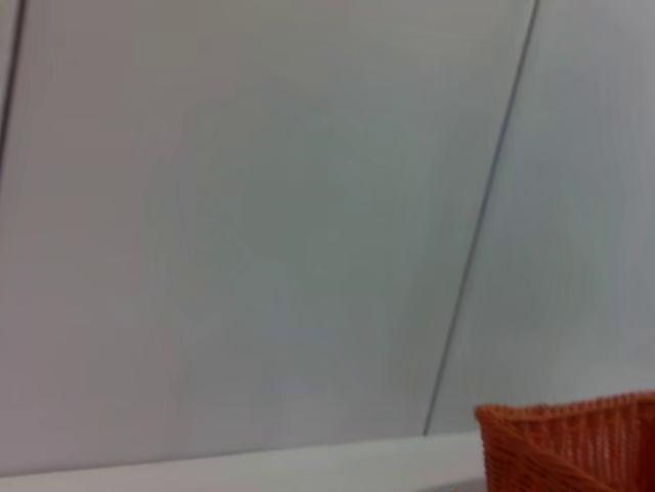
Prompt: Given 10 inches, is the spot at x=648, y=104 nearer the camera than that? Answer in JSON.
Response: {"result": false}

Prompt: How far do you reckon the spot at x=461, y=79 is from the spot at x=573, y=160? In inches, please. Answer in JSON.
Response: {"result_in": 6.3}

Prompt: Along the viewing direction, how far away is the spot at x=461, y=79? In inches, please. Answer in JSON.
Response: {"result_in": 20.0}

